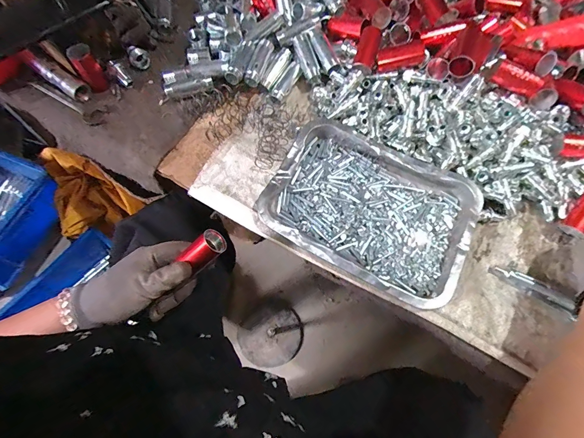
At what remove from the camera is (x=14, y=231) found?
0.847 meters

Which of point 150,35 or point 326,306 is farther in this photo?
point 326,306

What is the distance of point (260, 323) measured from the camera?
0.943 meters

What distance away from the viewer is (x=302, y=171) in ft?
1.471

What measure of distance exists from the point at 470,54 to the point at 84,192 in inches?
34.44

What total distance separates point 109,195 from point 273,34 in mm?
628

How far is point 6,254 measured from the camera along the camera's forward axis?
2.810 feet

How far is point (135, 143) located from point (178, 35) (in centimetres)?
23.1

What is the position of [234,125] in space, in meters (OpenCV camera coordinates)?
(-0.085, -0.138, 0.481)

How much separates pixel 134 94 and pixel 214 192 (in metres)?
0.209

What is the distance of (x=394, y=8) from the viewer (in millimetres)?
484

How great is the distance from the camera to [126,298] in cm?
34.7

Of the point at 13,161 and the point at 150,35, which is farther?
the point at 13,161

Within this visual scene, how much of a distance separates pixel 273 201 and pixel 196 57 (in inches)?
10.52

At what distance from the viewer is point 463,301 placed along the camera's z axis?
0.396 m

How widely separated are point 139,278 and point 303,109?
0.334 m

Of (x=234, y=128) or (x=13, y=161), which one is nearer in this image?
(x=234, y=128)

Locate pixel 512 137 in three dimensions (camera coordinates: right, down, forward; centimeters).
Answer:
(28.7, -10.6, 42.4)

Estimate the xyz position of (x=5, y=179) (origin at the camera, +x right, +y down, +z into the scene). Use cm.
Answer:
(-75.8, -10.4, 86.1)

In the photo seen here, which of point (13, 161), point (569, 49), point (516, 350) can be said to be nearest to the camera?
point (516, 350)

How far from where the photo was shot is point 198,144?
0.471 m

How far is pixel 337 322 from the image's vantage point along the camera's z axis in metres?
0.944

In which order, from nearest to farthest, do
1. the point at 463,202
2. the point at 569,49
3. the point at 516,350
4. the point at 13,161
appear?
1. the point at 516,350
2. the point at 463,202
3. the point at 569,49
4. the point at 13,161
